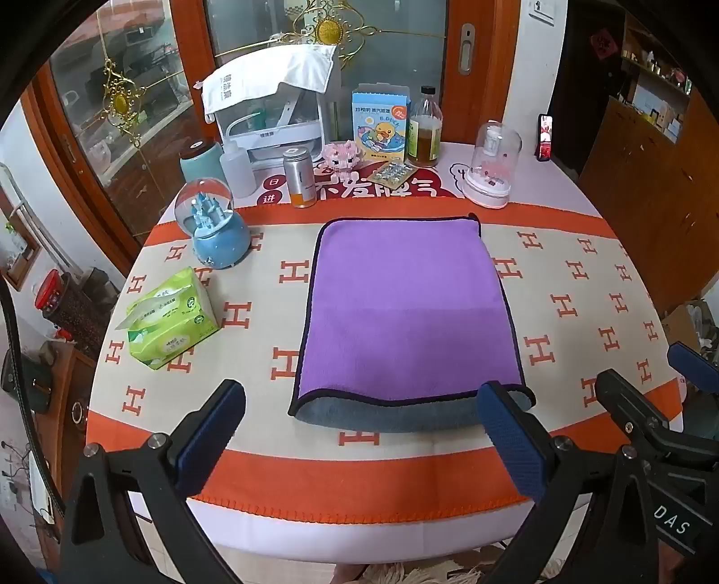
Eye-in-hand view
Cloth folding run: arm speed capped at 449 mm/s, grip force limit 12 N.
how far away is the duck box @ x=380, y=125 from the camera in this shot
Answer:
roughly 52.1 cm
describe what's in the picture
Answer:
A purple cloth with black edging lies on a table covered by a beige and orange tablecloth, with a tissue pack, ornaments, a can and a bottle around it and black gripper arms in the foreground.
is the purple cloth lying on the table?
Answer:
Yes, the purple cloth is laid out on the table.
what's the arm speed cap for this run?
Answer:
The arm speed is capped at 449 mm/s.
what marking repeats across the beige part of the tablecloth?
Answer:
Orange H-shaped motifs
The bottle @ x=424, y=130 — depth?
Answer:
roughly 49.6 cm
